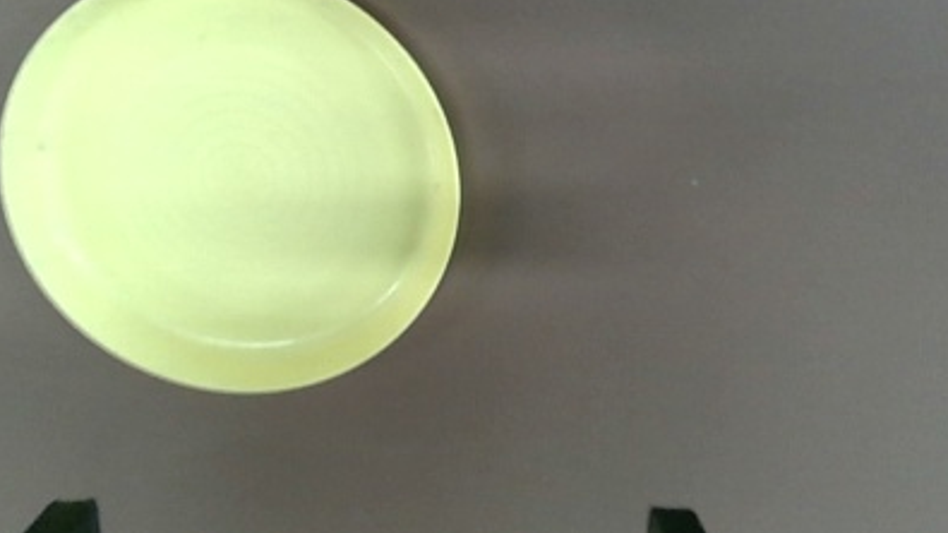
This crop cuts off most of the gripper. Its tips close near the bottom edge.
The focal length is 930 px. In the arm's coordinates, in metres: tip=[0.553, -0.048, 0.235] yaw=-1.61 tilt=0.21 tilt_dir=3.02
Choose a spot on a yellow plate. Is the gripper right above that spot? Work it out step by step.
Yellow plate: pixel (234, 178)
Going straight down, the gripper lands at: (420, 154)
Error right in the image ≈ -0.079 m
Error up in the image ≈ -0.011 m
Image right, in the arm's axes = (cos(yaw), sin(yaw)) = (cos(-1.61), sin(-1.61)) = (-0.039, -0.999)
Image up, in the arm's axes = (-sin(yaw), cos(yaw)) = (0.999, -0.039)
Move = error right × image right + error up × image up = -0.079 × (-0.039, -0.999) + (-0.011) × (0.999, -0.039) = (-0.008, 0.079) m
New position = tip + move = (0.553, -0.048) + (-0.008, 0.079) = (0.545, 0.031) m
Length of the move = √((-0.008)² + 0.079²) = 0.079 m
Lined up (within 0.02 m)? 0.079 ≥ 0.02, so no
